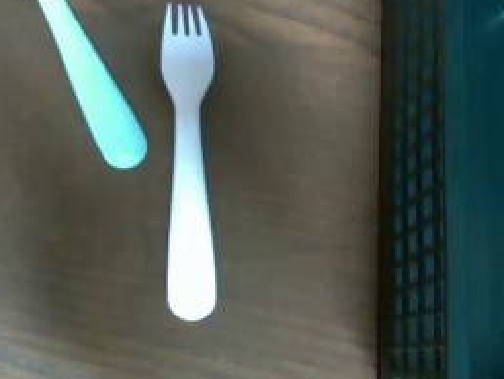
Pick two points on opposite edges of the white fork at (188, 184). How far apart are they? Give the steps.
Real size: about 15.8 cm
Opposite edges: (187, 6), (189, 321)
Size in the image = sqrt((189 - 187)^2 + (321 - 6)^2) = 315 px
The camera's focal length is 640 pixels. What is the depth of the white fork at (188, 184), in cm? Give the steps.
Depth = focal length * real size / size in the image = 640 * 15.8 / 315 = 32.1 cm
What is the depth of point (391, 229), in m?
0.291
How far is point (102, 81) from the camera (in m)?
0.308
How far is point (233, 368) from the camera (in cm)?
28.5
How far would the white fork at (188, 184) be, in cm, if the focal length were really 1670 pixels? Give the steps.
Depth = focal length * real size / size in the image = 1670 * 15.8 / 315 = 83.8 cm
